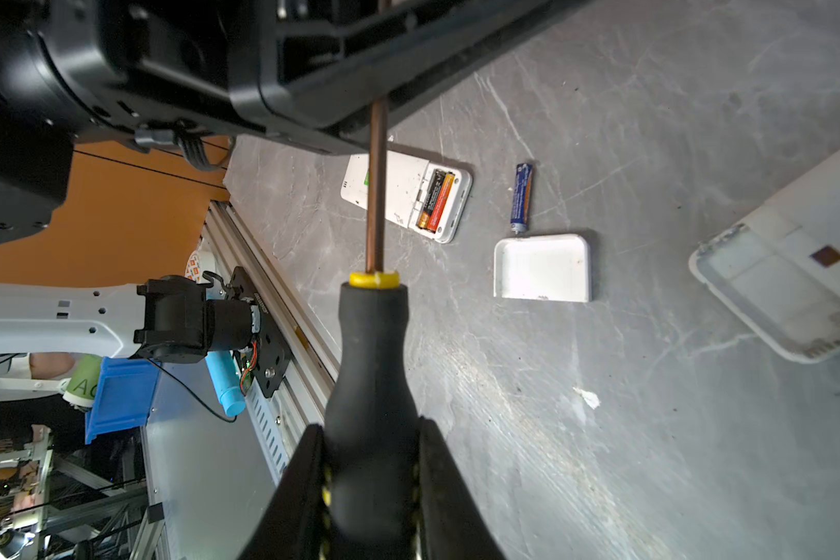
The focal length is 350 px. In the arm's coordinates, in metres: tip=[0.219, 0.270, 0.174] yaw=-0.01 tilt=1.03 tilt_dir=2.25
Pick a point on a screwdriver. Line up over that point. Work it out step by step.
Screwdriver: at (369, 419)
Where the gripper would land: (567, 383)
Gap right in the image ~ 0.015 m (measured in the arm's xy plane; from this camera angle, the point appears left of the landing spot)
Gap up in the image ~ 0.008 m (measured in the arm's xy plane; from this camera angle, the point appears below the landing spot)
Image right, in the arm's axes = (cos(yaw), sin(yaw)) = (cos(-0.01), sin(-0.01)) = (1.000, -0.010)
Image up, in the arm's axes = (-sin(yaw), cos(yaw)) = (0.010, 1.000)
Move = gap right * image right + gap up * image up = 0.015 * (1.000, -0.010) + 0.008 * (0.010, 1.000) = (0.015, 0.008) m
Goal = tip + move = (0.219, 0.270) + (0.015, 0.008) = (0.234, 0.278) m
Length of the move = sqrt(0.015**2 + 0.008**2) = 0.017 m
Already lined up (within 0.02 m)? 0.017 < 0.02, so yes
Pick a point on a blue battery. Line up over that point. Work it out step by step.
Blue battery: at (524, 169)
Where the gripper would land: (567, 383)
Gap right in the image ~ -0.006 m
Gap up in the image ~ 0.124 m
Image right, in the arm's axes = (cos(yaw), sin(yaw)) = (cos(-0.01), sin(-0.01)) = (1.000, -0.010)
Image up, in the arm's axes = (-sin(yaw), cos(yaw)) = (0.010, 1.000)
Move = gap right * image right + gap up * image up = -0.006 * (1.000, -0.010) + 0.124 * (0.010, 1.000) = (-0.005, 0.124) m
Goal = tip + move = (0.219, 0.270) + (-0.005, 0.124) = (0.214, 0.394) m
Length of the move = sqrt((-0.005)**2 + 0.124**2) = 0.124 m
Already lined up (within 0.02 m)? 0.124 >= 0.02, so no
